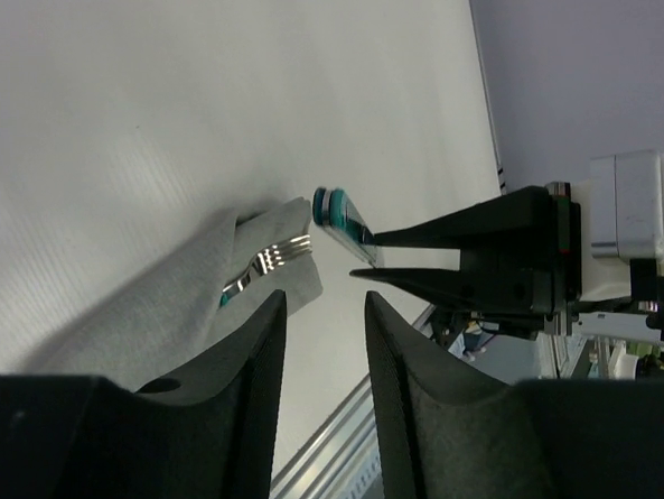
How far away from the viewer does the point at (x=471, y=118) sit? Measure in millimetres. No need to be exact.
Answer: 718 mm
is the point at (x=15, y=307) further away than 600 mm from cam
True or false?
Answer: false
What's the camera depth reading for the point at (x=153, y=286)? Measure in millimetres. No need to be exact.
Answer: 331 mm
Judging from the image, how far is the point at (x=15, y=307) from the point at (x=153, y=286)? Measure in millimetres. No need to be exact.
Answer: 86 mm
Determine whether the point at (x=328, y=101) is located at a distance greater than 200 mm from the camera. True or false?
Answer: true
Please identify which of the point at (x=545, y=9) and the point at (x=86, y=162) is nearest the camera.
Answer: the point at (x=86, y=162)
